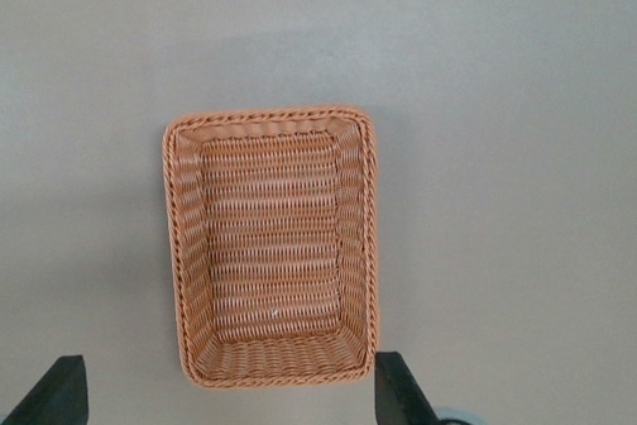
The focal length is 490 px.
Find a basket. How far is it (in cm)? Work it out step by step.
Pixel: (269, 189)
Edges: (267, 110), (280, 385)
Size in the image = sqrt((280 - 267)^2 + (385 - 110)^2) = 275 px
Physical size ≈ 33.1 cm
Depth = focal length * physical size / size in the image = 490 * 33.1 / 275 = 59.0 cm
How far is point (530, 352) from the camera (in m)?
0.655
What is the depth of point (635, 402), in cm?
66.3
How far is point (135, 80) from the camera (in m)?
0.607
